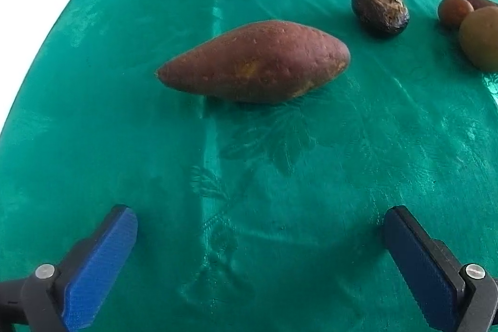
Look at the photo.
### Were the green-brown pear exchanged with an item placed at the very middle of the picture, in which direction, right or left, would the green-brown pear be carried? Answer in JSON.
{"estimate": "left"}

### Drawing a vertical divider line midway between the dark wrinkled fruit at [381, 11] and the green-brown pear, which side of it is the green-brown pear on, right or left? Answer in JSON.
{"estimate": "right"}

### Which side of the frame, right or left, holds the dark wrinkled fruit at [381, 11]? Answer in JSON.
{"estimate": "right"}

### In a left-right mirrored copy of this photo, which side shows the small red fruit at [455, 11], left or right? Answer in JSON.
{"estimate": "left"}

